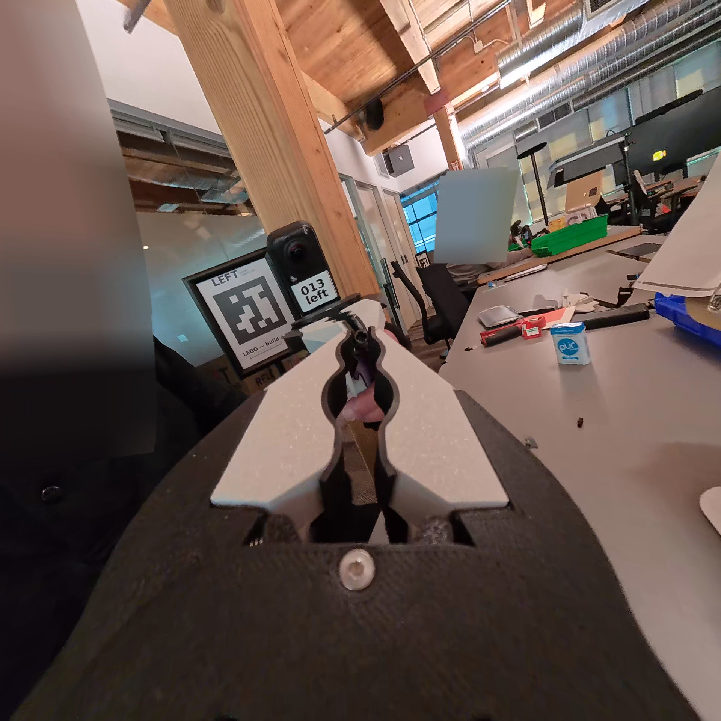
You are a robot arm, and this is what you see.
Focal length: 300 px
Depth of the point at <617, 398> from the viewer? 41.9 centimeters.
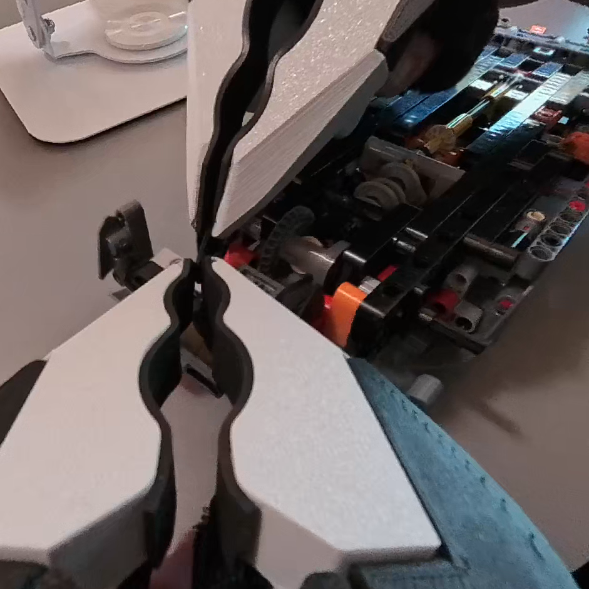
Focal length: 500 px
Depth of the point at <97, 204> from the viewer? 26.2 centimeters.
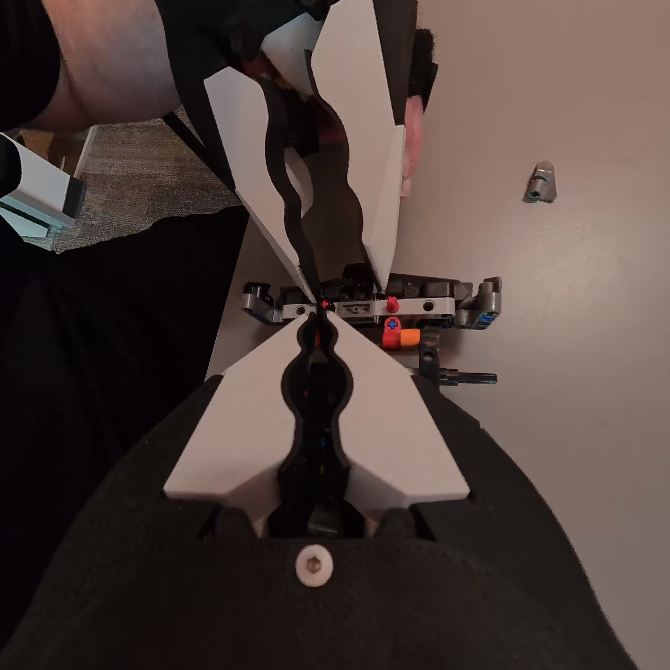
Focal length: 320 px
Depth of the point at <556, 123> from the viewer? 19.2 centimeters.
